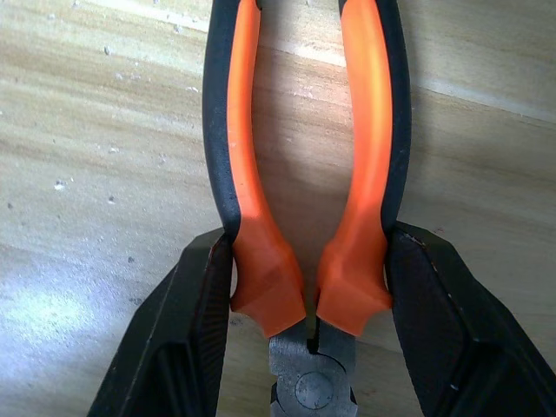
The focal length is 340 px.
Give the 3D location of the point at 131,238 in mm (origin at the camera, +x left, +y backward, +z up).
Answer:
(43, -103, -9)

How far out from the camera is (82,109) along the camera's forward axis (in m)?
0.103

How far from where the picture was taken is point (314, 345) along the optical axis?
9.4 centimetres

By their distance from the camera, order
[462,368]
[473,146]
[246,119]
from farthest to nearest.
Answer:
[473,146], [246,119], [462,368]

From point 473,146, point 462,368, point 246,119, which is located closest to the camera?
point 462,368

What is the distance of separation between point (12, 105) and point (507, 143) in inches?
6.11

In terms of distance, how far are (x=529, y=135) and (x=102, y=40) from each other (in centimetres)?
13.8

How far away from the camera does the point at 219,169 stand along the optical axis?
0.283ft

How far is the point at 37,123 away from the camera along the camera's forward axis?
4.07 inches

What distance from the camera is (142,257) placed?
0.342 feet

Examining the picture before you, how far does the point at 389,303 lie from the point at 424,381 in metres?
0.020

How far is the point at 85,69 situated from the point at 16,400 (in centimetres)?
10.2

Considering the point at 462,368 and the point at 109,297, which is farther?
the point at 109,297

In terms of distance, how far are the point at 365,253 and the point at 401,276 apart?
0.034 ft

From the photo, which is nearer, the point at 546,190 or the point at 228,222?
the point at 228,222

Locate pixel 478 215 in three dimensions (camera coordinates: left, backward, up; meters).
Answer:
(-0.065, -0.108, -0.002)

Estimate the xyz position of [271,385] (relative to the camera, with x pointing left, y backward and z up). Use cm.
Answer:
(0.1, -10.4, -5.4)

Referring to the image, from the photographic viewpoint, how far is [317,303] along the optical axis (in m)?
0.090

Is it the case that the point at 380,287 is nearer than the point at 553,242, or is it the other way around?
the point at 380,287

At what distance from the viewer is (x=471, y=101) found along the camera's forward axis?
10.8 cm

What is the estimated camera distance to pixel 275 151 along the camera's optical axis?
0.103 m

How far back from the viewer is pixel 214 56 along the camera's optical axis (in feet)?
0.284
